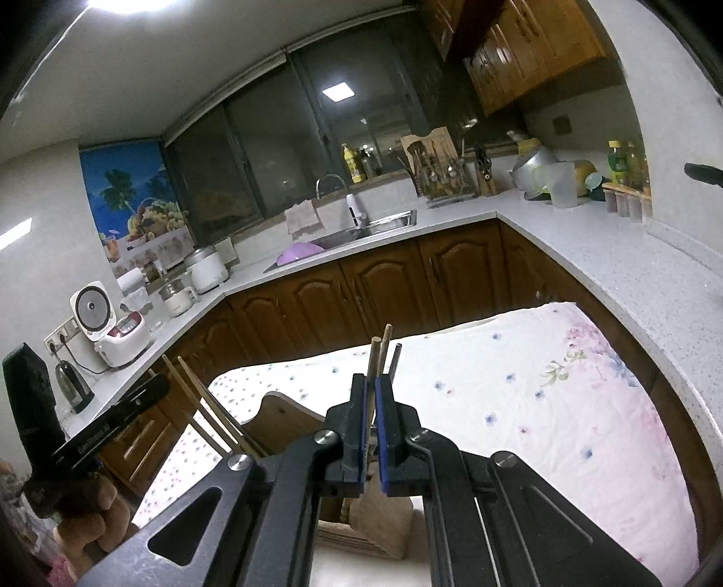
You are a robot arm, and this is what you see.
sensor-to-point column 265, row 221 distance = 70.2 inches
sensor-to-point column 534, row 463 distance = 8.9 inches
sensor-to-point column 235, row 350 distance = 56.2 inches
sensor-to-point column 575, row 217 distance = 25.8 inches
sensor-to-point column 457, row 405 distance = 13.6 inches
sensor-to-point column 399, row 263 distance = 46.7 inches
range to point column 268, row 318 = 57.0 inches
